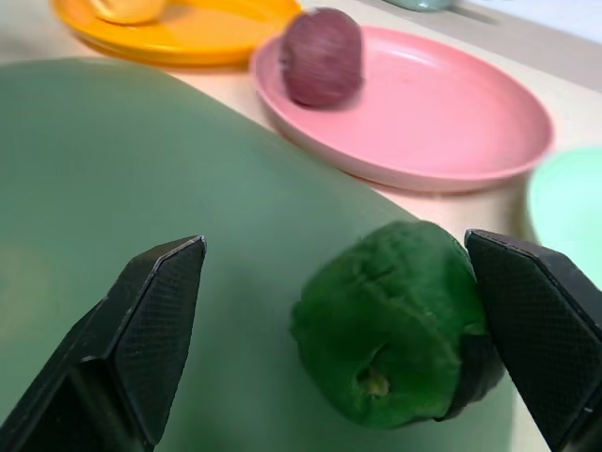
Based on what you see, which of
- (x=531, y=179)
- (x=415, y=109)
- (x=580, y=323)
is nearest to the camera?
(x=580, y=323)

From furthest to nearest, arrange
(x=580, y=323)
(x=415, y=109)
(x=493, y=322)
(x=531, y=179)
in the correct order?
(x=415, y=109) > (x=531, y=179) > (x=493, y=322) > (x=580, y=323)

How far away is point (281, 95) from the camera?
24.5cm

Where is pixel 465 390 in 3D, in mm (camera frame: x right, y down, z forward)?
(37, 36, 81)

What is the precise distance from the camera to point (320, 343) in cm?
9.5

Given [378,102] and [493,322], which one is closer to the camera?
[493,322]

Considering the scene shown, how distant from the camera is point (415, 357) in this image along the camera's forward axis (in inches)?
3.18

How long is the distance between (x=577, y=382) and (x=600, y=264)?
0.146 meters

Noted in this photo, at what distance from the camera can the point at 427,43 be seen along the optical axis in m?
0.307

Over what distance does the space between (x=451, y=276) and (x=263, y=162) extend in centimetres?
13.3

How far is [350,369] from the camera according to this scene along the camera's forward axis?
0.292 ft

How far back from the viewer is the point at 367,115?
0.250m

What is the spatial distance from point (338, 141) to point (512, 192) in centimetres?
10.3

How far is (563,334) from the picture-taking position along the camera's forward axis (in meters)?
0.064

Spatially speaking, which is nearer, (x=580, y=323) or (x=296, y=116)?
(x=580, y=323)

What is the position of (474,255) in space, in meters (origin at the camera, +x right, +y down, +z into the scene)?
(0.044, 0.007, 0.092)

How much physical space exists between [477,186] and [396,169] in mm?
47

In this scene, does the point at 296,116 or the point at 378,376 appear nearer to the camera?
the point at 378,376

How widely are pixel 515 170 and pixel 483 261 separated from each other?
13.5 cm

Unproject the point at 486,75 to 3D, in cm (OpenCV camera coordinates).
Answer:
(14.7, -11.6, 28.3)

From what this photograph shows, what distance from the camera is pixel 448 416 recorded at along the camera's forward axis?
0.085m

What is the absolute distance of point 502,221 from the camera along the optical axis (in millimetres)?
191
